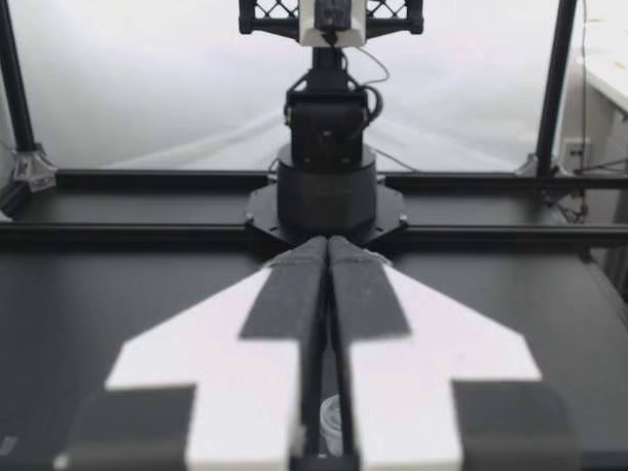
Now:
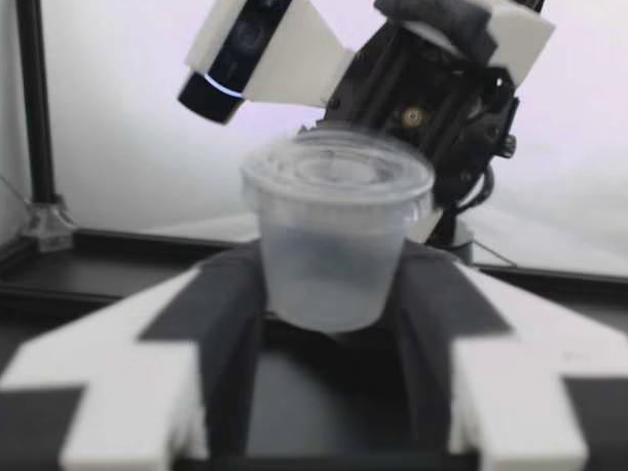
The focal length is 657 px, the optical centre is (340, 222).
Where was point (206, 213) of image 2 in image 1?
[161, 146]
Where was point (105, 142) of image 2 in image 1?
[69, 94]
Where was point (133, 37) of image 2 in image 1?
[84, 4]
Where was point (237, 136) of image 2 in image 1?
[181, 80]
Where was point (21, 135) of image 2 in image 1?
[1, 96]
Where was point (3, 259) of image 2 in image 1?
[7, 202]
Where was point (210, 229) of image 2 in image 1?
[166, 160]
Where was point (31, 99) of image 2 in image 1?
[6, 65]
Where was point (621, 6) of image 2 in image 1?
out of view
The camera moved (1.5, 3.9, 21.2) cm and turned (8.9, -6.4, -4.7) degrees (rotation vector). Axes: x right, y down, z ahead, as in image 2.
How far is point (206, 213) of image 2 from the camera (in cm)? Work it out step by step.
Match in image 1: (161, 146)
Lens distortion: small
Without the rotation = (161, 146) rotated by (-8.9, 6.4, 4.7) degrees = (241, 238)
Parallax in x = 241 - 206 = 35 px
Pixels from centre = 241 - 340 = -99 px
Depth = (focal length * move right - pixels from centre * move ahead) / parallax = (657 * 1.5 - (-99) * 21.2) / 35 = (985.5 - (-2098.8)) / 35 = 3084.3 / 35 = 88.1 cm
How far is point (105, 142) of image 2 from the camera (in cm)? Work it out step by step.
Match in image 1: (69, 94)
Lens distortion: small
Without the rotation = (69, 94) rotated by (-8.9, 6.4, 4.7) degrees = (162, 183)
Parallax in x = 162 - 105 = 57 px
Pixels from centre = 162 - 340 = -178 px
Depth = (focal length * move right - pixels from centre * move ahead) / parallax = (657 * 1.5 - (-178) * 21.2) / 57 = (985.5 - (-3773.6)) / 57 = 4759.1 / 57 = 83.5 cm
